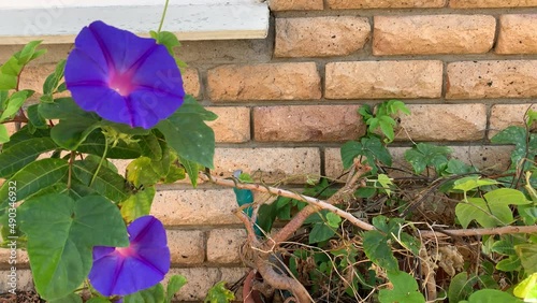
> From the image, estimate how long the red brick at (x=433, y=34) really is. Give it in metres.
Approx. 0.20 m
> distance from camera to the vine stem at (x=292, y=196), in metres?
Approx. 1.20 m
